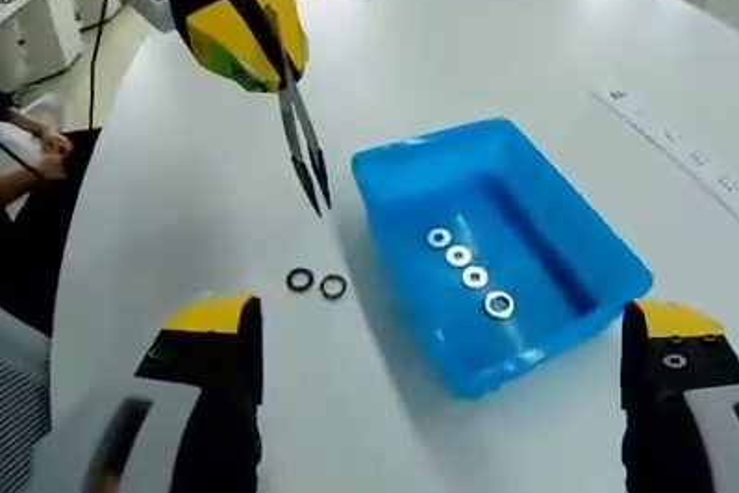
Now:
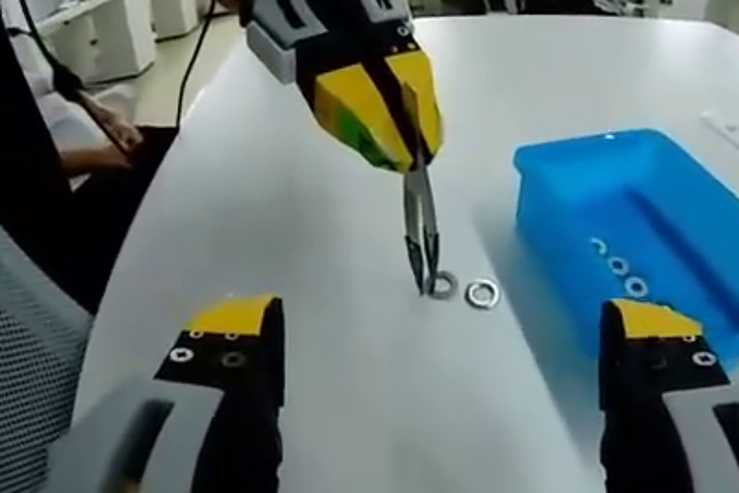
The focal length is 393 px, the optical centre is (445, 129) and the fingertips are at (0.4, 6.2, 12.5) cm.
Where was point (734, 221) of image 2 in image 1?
[576, 215]
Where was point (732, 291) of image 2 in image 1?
[579, 280]
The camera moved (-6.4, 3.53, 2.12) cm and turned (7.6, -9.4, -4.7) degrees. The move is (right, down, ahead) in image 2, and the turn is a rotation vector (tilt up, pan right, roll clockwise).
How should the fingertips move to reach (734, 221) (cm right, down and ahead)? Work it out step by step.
Match in image 1: (576, 215)
Lens distortion: too large to triangulate
Depth by eye ≈ 18.6 cm
Right of the camera ≈ 17.5 cm
Down from the camera ≈ 5.6 cm
From the fingertips = (right, down, depth) − fingertips = (17.5, 5.6, 18.6) − (0.4, 6.2, 12.5) = (17.1, -0.6, 6.1) cm
Is that point where the fingertips would close? no
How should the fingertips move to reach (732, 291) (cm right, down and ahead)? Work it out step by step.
Match in image 1: (579, 280)
Lens distortion: too large to triangulate
Depth by eye ≈ 17.8 cm
Right of the camera ≈ 17.6 cm
Down from the camera ≈ 10.0 cm
From the fingertips = (right, down, depth) − fingertips = (17.6, 10.0, 17.8) − (0.4, 6.2, 12.5) = (17.2, 3.8, 5.3) cm
Is that point where the fingertips would close? no
